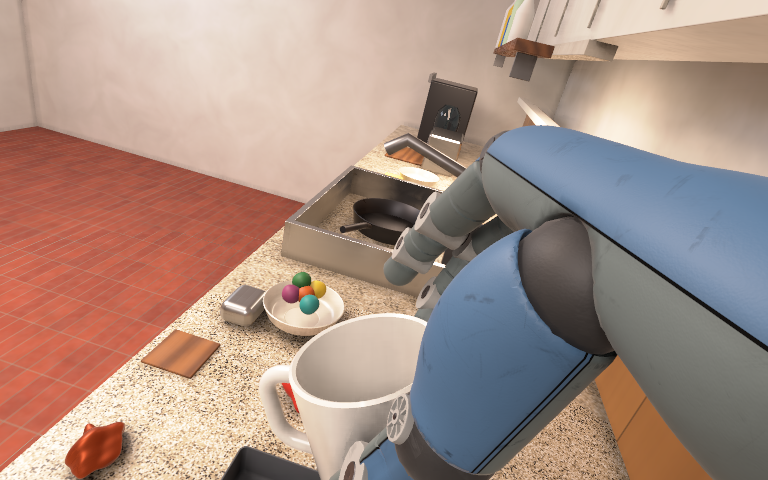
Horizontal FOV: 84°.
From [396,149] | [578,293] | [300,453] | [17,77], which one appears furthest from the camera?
[17,77]

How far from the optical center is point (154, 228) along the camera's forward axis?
2.924 metres

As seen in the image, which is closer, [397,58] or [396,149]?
[396,149]

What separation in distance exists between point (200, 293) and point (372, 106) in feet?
6.374

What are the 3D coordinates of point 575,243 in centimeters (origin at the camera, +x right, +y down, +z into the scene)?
(4.8, 0.1, 10.8)

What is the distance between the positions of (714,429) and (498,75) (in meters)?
3.405

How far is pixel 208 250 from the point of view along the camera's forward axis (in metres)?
2.825

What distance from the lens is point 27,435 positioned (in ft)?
4.932

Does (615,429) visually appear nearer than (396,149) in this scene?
Yes

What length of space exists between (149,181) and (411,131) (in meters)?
2.220

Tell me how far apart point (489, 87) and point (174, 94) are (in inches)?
105.02

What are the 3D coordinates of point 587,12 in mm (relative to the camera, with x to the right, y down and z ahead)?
(630, -704, 1322)

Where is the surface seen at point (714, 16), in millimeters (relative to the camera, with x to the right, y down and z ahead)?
(435, -294, 562)

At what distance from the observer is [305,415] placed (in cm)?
22.3

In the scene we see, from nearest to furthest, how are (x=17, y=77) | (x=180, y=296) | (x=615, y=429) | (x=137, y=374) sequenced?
(x=137, y=374), (x=615, y=429), (x=180, y=296), (x=17, y=77)

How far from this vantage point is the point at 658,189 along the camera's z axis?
9.5 centimetres

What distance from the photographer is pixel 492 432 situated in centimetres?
12.4

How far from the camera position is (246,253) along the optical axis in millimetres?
2895

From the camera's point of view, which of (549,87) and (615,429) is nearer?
(615,429)

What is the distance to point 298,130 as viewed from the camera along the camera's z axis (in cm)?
361.7

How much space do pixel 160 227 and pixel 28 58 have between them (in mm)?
2462

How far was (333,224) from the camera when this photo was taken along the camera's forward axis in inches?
57.69

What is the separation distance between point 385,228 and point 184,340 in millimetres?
714
